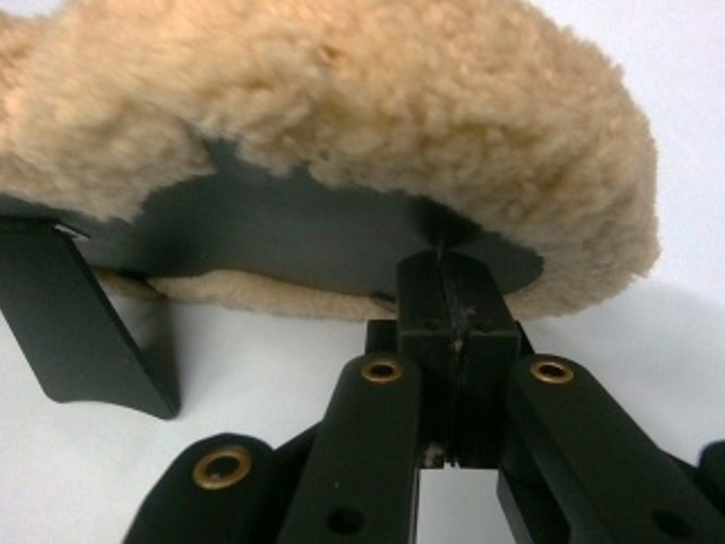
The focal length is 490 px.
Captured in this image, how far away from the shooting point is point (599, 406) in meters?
0.063

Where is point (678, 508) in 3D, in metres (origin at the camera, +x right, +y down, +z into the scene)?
(0.031, 0.023, 0.046)

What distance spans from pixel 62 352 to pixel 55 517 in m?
0.052

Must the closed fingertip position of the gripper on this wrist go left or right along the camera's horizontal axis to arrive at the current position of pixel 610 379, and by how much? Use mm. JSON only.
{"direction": "right", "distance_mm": 63}

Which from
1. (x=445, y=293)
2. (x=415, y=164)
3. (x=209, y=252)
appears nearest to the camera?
(x=415, y=164)

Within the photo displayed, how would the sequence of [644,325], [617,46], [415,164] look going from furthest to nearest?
[617,46], [644,325], [415,164]

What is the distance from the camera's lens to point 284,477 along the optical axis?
6.2 cm

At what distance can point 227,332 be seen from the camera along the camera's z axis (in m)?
0.184

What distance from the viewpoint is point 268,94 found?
0.065 meters

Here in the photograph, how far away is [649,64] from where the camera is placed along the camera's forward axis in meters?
0.228

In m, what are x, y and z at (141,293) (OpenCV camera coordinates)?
(-0.084, 0.008, 0.192)

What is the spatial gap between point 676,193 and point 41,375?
0.238 metres

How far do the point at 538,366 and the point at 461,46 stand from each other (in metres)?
0.048

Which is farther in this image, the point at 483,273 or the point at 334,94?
the point at 483,273

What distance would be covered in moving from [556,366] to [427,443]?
2.6cm

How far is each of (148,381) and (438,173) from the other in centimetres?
13.2

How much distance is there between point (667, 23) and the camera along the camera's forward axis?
244 millimetres

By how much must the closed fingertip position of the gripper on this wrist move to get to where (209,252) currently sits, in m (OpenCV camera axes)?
(-0.054, -0.011, 0.018)

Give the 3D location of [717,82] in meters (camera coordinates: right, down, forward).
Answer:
(0.162, -0.087, 0.215)

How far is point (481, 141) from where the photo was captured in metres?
0.059

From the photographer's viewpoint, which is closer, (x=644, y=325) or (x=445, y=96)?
(x=445, y=96)

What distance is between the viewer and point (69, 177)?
6.8cm

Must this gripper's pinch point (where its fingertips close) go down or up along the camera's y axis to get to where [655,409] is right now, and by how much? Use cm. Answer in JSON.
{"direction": "down", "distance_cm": 3.5}

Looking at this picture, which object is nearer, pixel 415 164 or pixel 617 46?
pixel 415 164

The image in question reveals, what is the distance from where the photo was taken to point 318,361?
0.561 ft

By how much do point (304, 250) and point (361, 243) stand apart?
20mm

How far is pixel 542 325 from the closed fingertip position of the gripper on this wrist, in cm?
7.1
